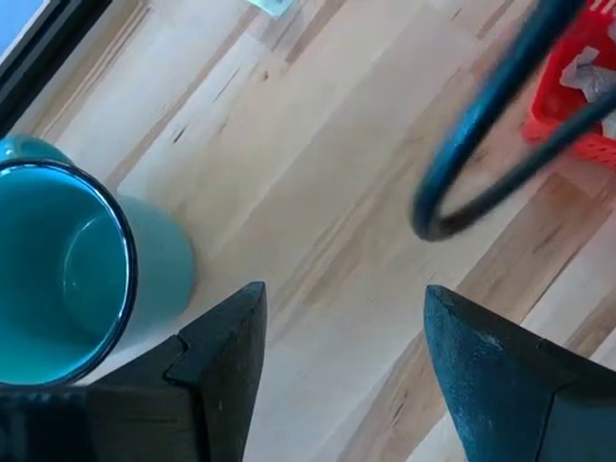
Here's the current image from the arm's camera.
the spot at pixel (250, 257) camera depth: 0.283 m
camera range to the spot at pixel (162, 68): 0.301 m
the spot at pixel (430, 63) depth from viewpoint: 0.279 m
